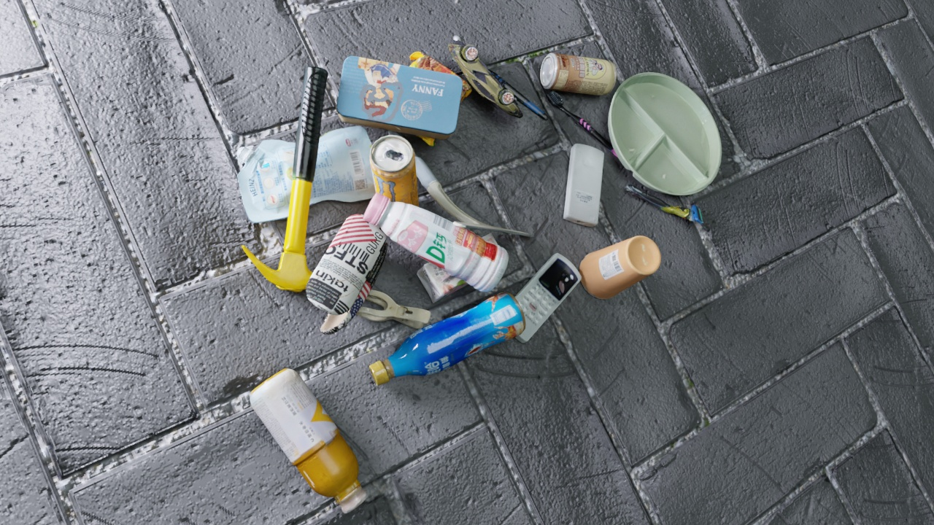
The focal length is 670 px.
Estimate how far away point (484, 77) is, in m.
1.02
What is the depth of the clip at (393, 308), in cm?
91.6
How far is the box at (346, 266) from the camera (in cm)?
86.8
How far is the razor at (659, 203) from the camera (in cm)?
112.4
